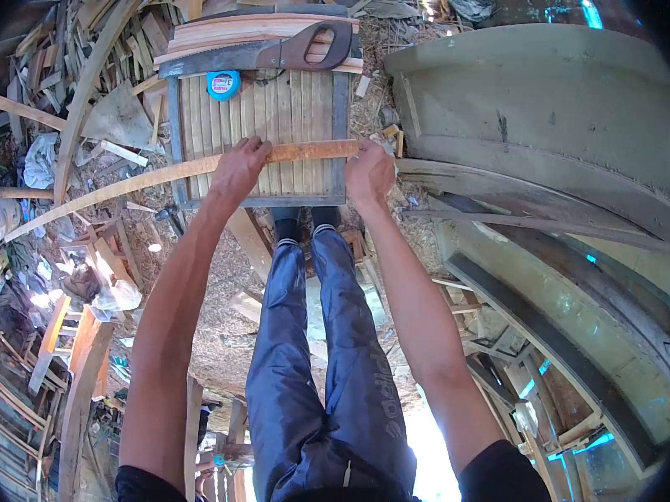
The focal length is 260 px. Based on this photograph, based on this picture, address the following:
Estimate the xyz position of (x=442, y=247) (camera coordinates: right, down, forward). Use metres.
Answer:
(0.442, -0.015, 0.993)

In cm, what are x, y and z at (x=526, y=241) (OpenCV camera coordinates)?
(49.3, -2.9, 52.7)

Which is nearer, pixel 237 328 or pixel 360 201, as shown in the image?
pixel 360 201

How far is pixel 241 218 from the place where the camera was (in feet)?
2.846

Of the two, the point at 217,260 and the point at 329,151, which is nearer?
the point at 329,151

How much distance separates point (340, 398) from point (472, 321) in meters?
0.852

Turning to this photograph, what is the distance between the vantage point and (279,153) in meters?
0.409

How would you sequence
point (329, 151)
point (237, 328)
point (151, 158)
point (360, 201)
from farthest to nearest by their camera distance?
point (237, 328) > point (151, 158) > point (329, 151) > point (360, 201)

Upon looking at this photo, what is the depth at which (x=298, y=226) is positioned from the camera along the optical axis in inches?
34.70

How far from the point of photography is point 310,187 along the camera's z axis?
483 millimetres

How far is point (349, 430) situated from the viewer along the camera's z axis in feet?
1.237

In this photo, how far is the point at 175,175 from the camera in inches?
16.26

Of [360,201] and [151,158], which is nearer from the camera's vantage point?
[360,201]

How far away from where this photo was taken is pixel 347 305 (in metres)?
0.568

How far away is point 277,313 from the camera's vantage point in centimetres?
62.8

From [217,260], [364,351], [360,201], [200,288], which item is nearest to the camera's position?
[200,288]

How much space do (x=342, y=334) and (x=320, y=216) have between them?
41.1cm

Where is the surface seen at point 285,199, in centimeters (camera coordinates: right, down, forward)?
(-9.4, -9.9, 48.3)

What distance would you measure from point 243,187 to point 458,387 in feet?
1.226

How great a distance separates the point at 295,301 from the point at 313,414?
0.305 meters

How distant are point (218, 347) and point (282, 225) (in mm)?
888

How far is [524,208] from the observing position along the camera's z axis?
471mm

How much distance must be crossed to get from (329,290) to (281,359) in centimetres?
21.0
